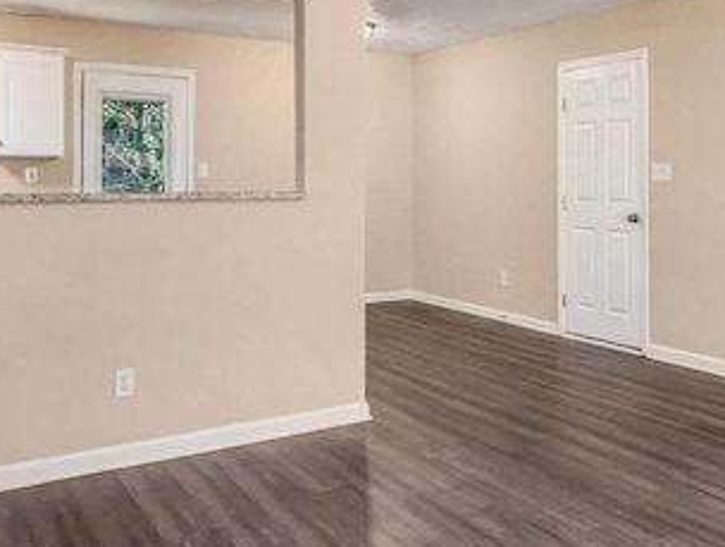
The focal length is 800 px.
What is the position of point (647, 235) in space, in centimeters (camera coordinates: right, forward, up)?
(201, 537, 27)

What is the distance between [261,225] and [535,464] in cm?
168

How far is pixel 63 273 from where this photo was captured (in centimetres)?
357

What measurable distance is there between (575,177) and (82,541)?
13.9ft

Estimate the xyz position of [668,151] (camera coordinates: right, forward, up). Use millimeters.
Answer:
(2098, 5145, 828)

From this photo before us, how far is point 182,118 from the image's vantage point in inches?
272

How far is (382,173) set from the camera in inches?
307

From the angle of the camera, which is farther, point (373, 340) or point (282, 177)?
point (282, 177)

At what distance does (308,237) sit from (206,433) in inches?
39.6

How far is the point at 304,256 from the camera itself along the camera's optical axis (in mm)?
4035

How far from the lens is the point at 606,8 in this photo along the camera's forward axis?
215 inches

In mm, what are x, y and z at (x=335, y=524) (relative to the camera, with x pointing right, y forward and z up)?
(-78, 3050, -890)

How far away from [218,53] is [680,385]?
4.67 metres

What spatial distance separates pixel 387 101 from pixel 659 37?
317 centimetres

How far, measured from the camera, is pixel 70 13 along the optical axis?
6.14 metres

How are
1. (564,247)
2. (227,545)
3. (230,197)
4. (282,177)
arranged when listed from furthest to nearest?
1. (282,177)
2. (564,247)
3. (230,197)
4. (227,545)

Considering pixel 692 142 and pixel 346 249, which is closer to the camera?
pixel 346 249

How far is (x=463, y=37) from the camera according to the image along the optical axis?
6.75 m

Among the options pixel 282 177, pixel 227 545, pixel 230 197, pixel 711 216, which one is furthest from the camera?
pixel 282 177

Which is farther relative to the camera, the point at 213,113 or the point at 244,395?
the point at 213,113

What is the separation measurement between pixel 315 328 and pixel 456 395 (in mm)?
1046

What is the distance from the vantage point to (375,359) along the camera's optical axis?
18.2 feet

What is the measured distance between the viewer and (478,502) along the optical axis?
3160mm
